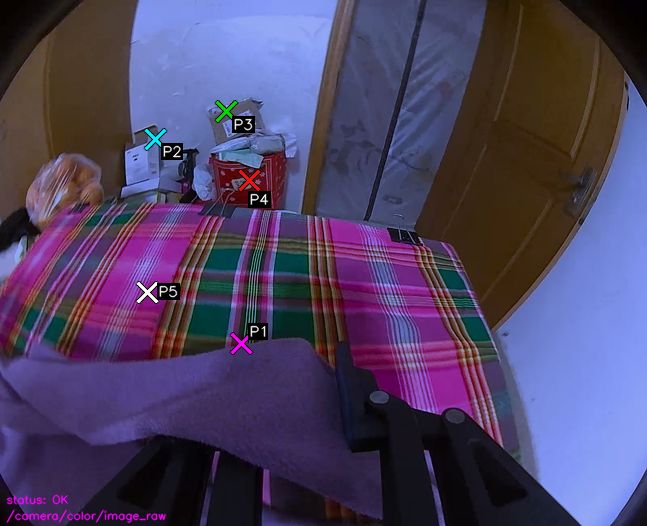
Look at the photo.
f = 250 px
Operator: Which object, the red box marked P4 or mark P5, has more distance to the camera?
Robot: The red box marked P4 is farther.
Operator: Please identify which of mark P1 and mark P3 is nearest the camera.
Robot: Mark P1.
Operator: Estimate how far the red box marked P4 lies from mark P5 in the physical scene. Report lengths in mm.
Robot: approx 772 mm
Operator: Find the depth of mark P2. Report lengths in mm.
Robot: Approximately 841 mm.
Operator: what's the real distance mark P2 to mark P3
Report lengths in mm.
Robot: ~416 mm
